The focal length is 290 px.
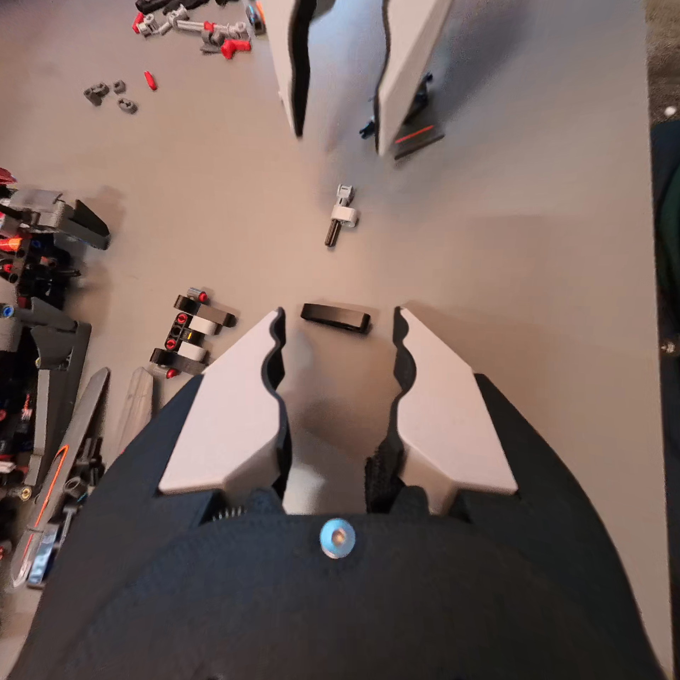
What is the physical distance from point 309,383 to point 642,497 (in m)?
0.160

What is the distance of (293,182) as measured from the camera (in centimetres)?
18.3

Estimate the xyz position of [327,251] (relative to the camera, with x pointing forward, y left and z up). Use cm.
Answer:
(17.1, 0.8, 5.3)

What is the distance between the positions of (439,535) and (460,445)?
0.96 inches

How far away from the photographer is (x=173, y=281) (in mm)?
183

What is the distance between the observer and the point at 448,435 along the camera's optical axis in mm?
72

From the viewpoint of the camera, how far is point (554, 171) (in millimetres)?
159

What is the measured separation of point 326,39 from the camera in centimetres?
20.0

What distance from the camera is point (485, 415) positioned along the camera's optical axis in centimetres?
7.7

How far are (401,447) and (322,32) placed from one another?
0.917ft

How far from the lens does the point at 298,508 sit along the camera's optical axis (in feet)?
0.480

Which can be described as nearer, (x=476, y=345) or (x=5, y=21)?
(x=476, y=345)

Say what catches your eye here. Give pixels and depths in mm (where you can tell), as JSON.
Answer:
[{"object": "red pin", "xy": [150, 80], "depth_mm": 213}, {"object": "black curved beam", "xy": [334, 318], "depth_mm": 149}, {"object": "black axle", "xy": [332, 234], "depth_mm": 167}, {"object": "large partly built model", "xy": [33, 294]}]

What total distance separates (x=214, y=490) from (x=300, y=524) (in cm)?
2.2

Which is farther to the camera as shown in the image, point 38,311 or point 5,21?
point 5,21

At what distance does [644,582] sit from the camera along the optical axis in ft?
0.393

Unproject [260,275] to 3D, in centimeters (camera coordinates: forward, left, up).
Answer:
(17.5, 4.9, 4.0)

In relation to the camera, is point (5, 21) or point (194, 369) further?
point (5, 21)
